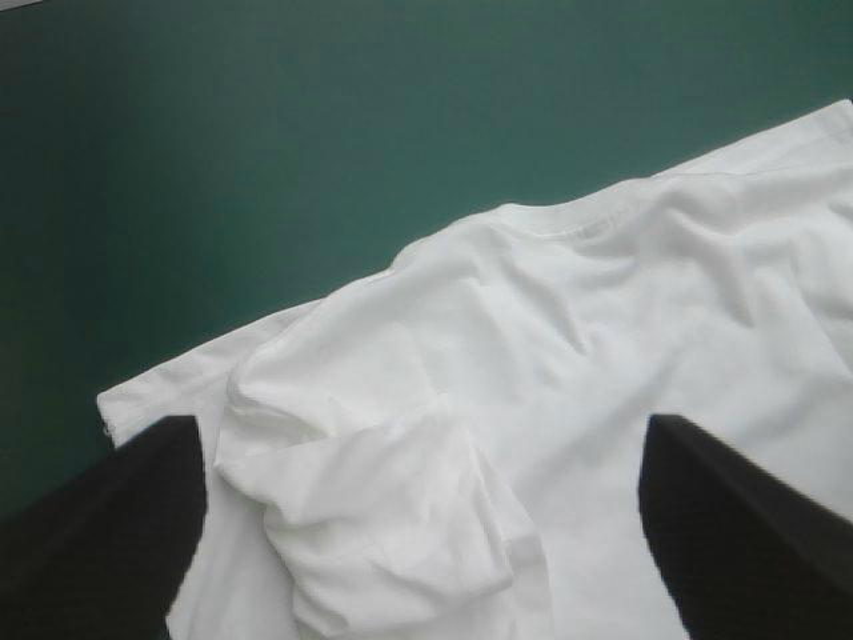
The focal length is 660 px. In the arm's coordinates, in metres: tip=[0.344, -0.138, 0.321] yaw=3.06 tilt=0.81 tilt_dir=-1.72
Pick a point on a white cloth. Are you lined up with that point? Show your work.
White cloth: at (477, 380)
Where the gripper would land, going straight down: (396, 549)
Offset right in the picture: about 0.046 m
Offset up in the picture: about 0.088 m
Picture right, in the arm's axes = (cos(yaw), sin(yaw)) = (cos(3.06), sin(3.06)) = (-0.997, 0.082)
Picture up, in the arm's axes = (-sin(yaw), cos(yaw)) = (-0.082, -0.997)
Move = offset right * picture right + offset up * picture up = 0.046 * (-0.997, 0.082) + 0.088 * (-0.082, -0.997) = (-0.053, -0.084) m
Target = tip + move = (0.344, -0.138) + (-0.053, -0.084) = (0.291, -0.222) m
Distance to move = sqrt((-0.053)^2 + (-0.084)^2) = 0.099 m
Lined up (within 0.02 m)? 0.099 >= 0.02, so no
